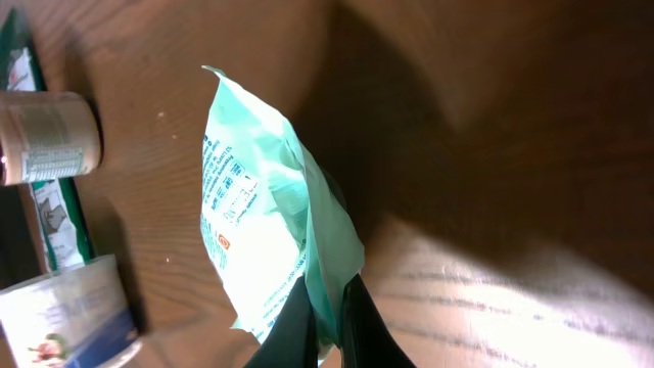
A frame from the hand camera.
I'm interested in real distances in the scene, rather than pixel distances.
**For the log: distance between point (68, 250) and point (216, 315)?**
~222 millimeters

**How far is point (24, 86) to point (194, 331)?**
~303 millimeters

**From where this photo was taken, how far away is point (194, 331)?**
~224 millimeters

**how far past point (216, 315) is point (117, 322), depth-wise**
~60 millimeters

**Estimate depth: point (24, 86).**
~324 millimeters

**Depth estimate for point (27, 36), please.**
~317 millimeters

